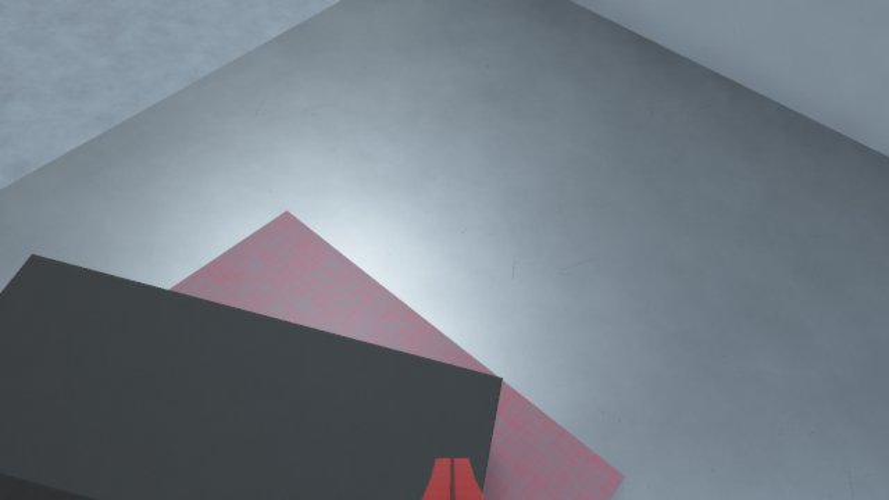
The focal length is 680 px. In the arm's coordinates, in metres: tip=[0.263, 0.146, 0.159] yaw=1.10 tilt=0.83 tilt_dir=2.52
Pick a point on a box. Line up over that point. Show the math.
Box: pixel (214, 400)
Where the gripper would land if lowered straight down: below the image
Error right in the image: about -0.083 m
Error up in the image: about 0.084 m
Image right, in the arm's axes = (cos(yaw), sin(yaw)) = (cos(1.10), sin(1.10)) = (0.454, 0.891)
Image up, in the arm's axes = (-sin(yaw), cos(yaw)) = (-0.891, 0.454)
Move = error right * image right + error up * image up = -0.083 * (0.454, 0.891) + 0.084 * (-0.891, 0.454) = (-0.113, -0.036) m
Target = tip + move = (0.263, 0.146) + (-0.113, -0.036) = (0.150, 0.110) m
Length of the move = sqrt((-0.113)^2 + (-0.036)^2) = 0.119 m
Lined up already (within 0.02 m)? 0.119 >= 0.02, so no
